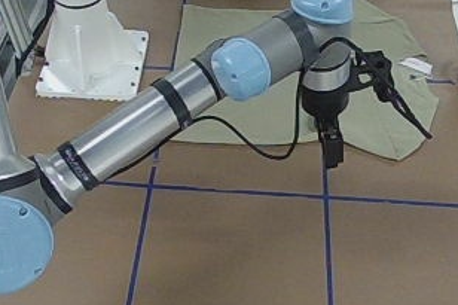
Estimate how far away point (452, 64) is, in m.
1.48
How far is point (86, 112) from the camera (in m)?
1.39
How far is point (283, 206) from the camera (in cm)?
122.1
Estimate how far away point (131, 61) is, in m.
1.46
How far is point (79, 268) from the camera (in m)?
1.13
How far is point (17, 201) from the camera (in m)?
0.59
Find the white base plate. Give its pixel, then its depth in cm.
(89, 55), 138.1 cm
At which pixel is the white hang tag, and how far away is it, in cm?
(411, 63), 149.2 cm
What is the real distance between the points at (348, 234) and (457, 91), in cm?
55.2
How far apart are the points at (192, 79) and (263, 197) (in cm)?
49.1
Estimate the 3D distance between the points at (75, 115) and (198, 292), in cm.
58.6
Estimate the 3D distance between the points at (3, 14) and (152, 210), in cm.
61.3
